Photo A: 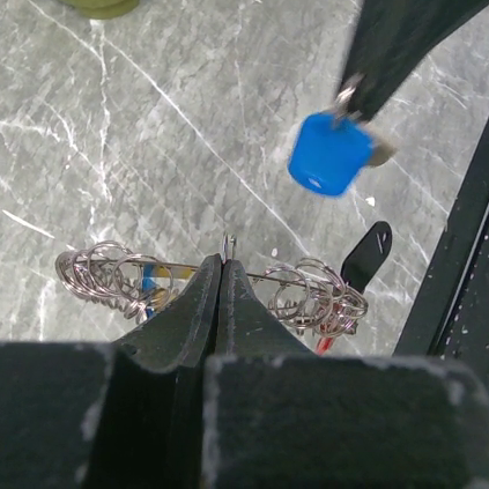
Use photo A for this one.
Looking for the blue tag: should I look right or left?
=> Right
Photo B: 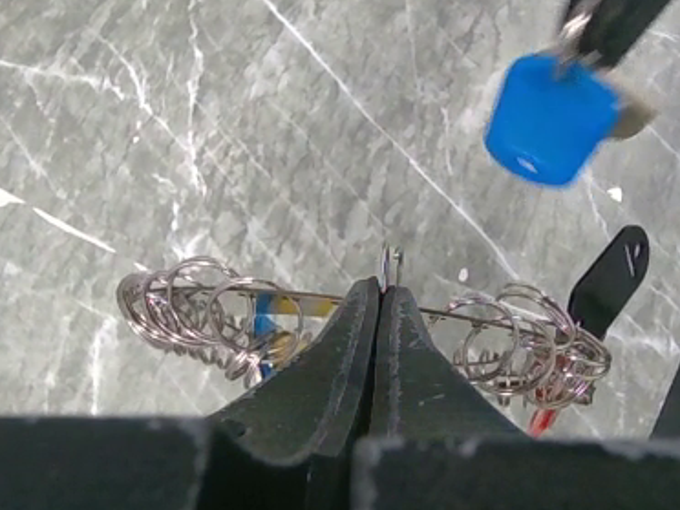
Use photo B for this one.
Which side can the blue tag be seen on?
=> Right
